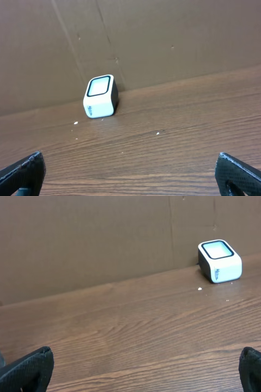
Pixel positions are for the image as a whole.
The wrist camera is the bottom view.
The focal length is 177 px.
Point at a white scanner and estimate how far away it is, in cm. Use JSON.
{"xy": [219, 260], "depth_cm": 47.9}
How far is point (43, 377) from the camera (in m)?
0.07
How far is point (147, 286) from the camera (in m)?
0.56
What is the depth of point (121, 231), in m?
0.57
